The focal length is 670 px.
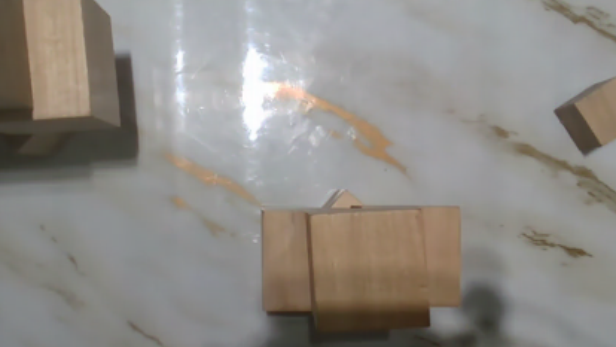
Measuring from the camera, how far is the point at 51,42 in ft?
1.011

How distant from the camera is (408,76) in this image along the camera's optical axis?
0.433 metres

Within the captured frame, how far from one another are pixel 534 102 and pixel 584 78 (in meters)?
0.034

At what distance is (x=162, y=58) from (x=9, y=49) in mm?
147

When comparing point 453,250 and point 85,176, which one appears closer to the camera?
point 453,250

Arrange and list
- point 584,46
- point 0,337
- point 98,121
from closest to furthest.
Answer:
point 98,121, point 0,337, point 584,46

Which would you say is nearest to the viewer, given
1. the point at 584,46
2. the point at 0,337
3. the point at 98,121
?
the point at 98,121

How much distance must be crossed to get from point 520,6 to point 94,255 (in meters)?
0.311

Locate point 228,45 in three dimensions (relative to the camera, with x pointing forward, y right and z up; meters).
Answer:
(0.427, -0.050, 0.081)

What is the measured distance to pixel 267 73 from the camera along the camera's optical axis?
428mm

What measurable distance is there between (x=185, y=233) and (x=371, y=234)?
0.173 meters

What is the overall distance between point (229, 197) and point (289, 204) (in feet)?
0.125

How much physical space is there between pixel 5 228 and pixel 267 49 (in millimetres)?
201

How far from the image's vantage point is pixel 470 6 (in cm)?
43.7

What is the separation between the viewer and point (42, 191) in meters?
0.418

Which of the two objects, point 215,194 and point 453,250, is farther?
point 215,194

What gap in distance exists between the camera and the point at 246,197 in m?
0.426

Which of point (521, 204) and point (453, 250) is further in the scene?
point (521, 204)

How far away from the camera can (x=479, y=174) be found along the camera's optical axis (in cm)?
43.5

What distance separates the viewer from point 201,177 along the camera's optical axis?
0.424 meters

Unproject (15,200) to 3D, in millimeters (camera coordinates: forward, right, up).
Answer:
(417, -185, -17)

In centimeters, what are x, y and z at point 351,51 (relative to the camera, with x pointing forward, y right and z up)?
(43.2, 2.7, 7.7)

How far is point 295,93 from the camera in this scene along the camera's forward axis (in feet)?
1.407
